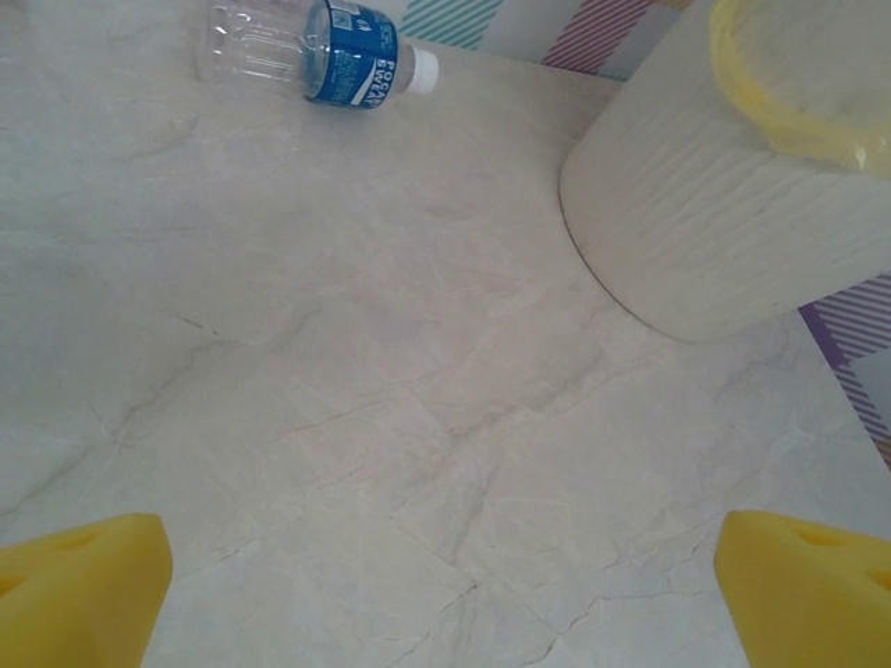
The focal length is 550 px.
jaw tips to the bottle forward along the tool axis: 12 inches
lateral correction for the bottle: left
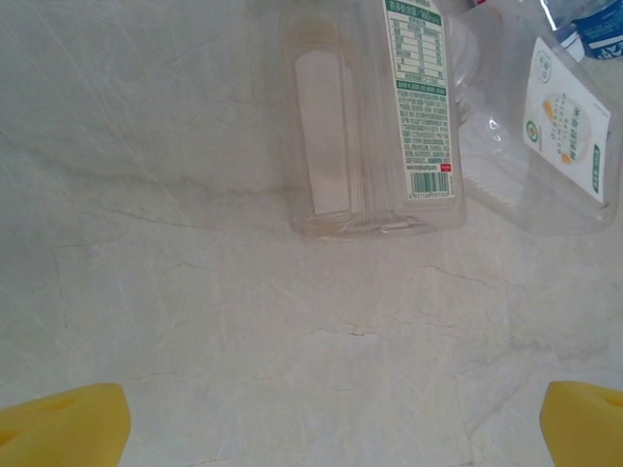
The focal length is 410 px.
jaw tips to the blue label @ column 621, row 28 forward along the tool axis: 10 inches
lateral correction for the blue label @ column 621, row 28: right
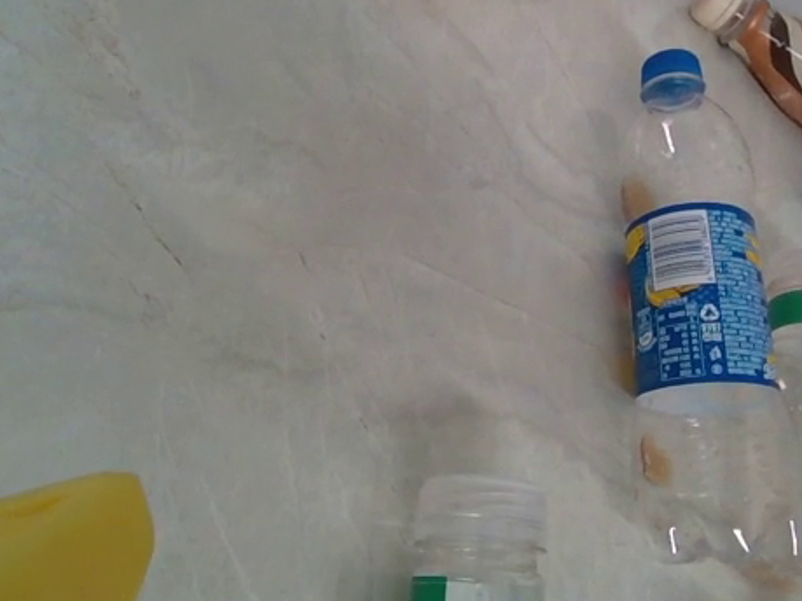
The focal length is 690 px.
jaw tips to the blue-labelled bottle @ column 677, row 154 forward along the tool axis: 10 inches
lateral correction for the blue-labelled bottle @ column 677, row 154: right
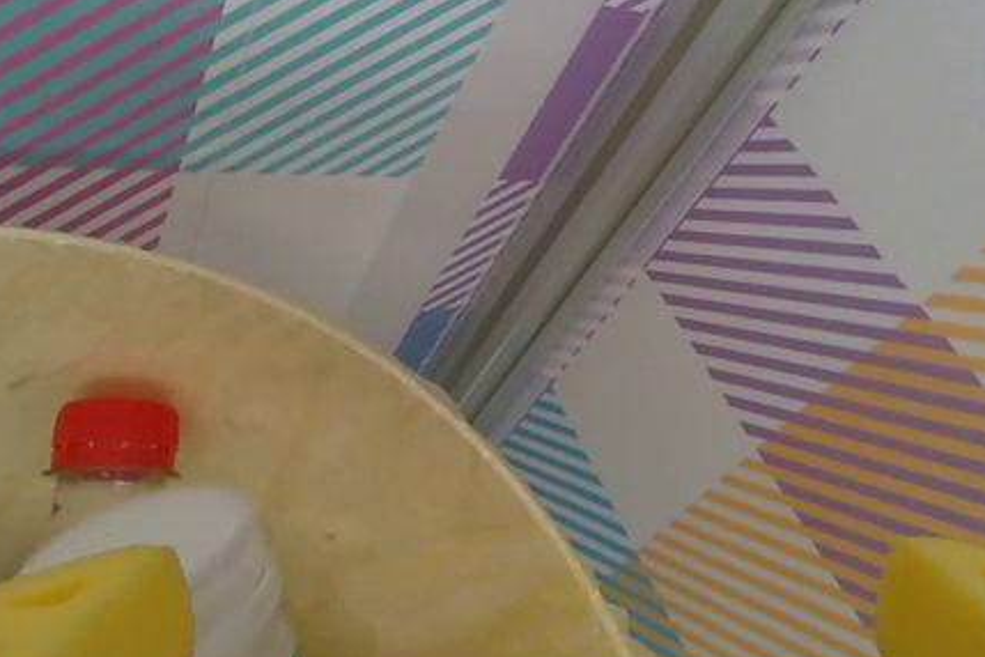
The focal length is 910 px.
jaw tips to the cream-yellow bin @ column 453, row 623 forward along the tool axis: 4 inches
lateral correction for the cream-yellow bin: left
